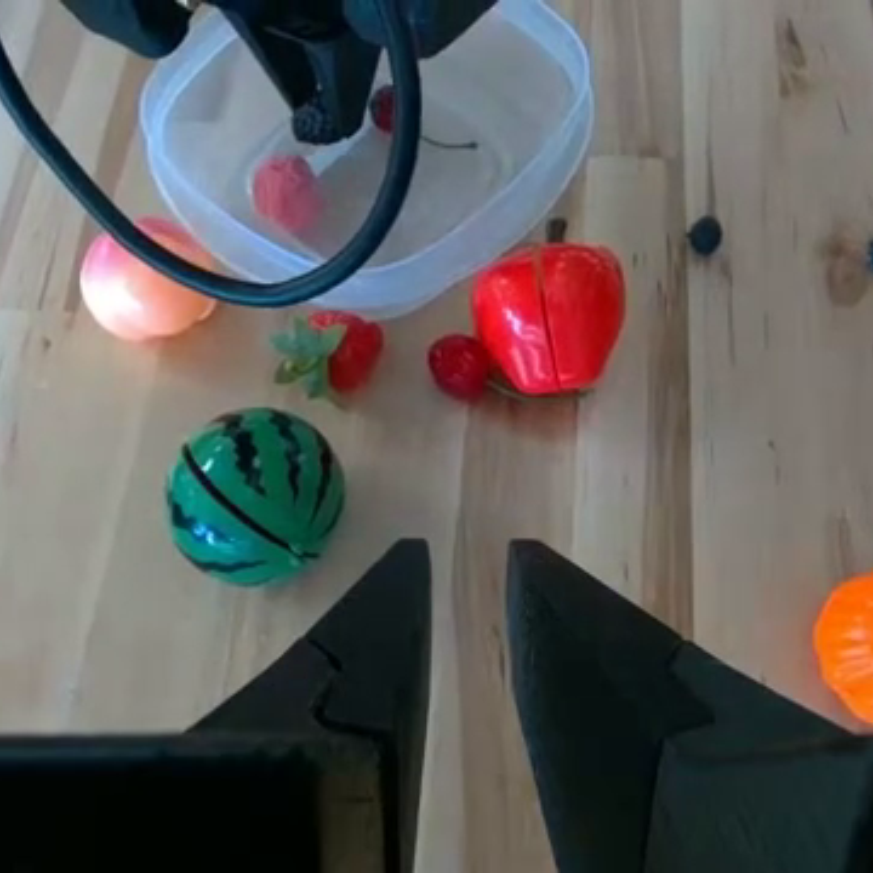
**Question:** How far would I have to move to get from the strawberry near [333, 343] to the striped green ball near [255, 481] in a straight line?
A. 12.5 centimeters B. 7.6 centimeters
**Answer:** B

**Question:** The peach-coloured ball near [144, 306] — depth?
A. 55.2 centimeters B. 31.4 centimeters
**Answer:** B

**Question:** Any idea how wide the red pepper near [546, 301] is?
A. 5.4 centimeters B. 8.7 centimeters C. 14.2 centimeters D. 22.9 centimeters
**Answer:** A

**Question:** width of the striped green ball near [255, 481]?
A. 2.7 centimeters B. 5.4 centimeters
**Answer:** B

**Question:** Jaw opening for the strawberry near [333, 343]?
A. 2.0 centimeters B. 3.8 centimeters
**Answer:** B

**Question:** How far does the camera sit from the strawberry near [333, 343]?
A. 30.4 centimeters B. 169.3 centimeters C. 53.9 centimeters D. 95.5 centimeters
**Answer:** A

